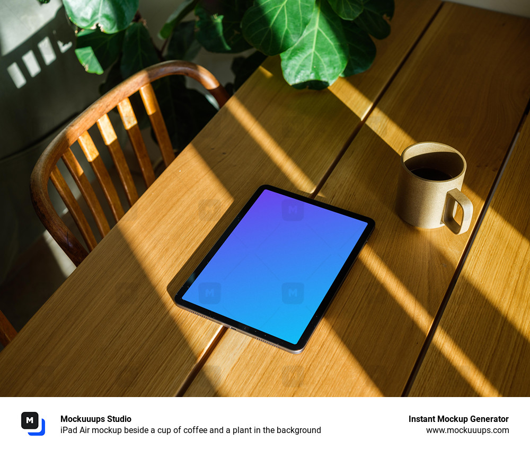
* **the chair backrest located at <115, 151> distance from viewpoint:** 49.5 inches
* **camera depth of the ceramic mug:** 37.4 inches
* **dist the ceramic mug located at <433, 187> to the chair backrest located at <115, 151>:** 23.3 inches
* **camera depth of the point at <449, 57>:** 51.0 inches
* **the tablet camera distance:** 39.1 inches
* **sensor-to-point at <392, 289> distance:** 38.3 inches
